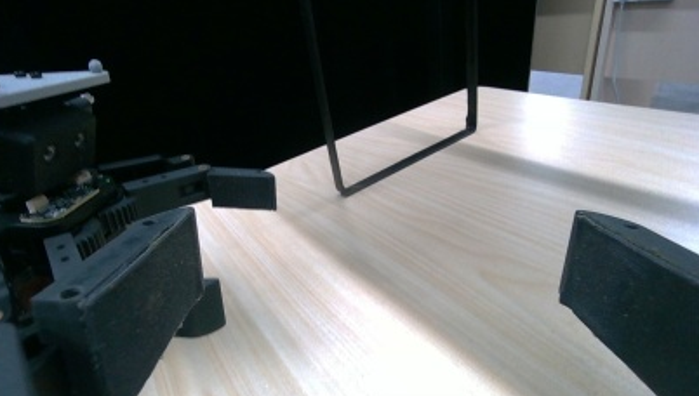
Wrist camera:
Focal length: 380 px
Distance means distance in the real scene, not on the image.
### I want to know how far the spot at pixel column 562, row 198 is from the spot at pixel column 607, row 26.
Best guess: 58.9 inches.

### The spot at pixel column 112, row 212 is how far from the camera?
About 7.2 inches.

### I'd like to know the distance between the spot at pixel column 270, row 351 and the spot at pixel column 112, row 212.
About 4.6 inches.

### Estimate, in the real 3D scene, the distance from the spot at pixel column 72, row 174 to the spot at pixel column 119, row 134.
~38.8 inches

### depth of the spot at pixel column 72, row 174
Approximately 6.9 inches.

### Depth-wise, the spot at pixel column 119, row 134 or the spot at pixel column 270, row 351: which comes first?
The spot at pixel column 270, row 351, by the look of it.

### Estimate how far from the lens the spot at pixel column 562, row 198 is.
Roughly 12.3 inches.

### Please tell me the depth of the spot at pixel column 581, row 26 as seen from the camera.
Maybe 58.7 inches.

